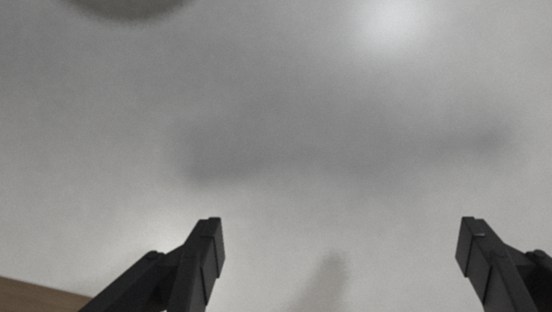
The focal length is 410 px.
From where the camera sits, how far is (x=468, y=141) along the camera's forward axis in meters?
0.27

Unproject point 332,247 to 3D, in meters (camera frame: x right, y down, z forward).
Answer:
(0.038, 0.061, 0.270)

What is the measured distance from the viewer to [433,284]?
11.02 inches

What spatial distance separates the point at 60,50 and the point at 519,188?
12.31 inches

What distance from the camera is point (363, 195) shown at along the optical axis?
0.884 feet

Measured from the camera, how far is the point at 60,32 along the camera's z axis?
244 mm

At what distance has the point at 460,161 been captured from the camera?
0.27 m

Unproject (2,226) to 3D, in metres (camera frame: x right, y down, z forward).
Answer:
(-0.154, 0.040, 0.250)

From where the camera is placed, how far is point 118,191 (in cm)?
25.4

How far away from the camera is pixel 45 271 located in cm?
25.4

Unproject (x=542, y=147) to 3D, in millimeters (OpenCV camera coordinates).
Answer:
(194, -6, 280)

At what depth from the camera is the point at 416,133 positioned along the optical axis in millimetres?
269

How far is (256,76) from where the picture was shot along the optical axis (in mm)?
256
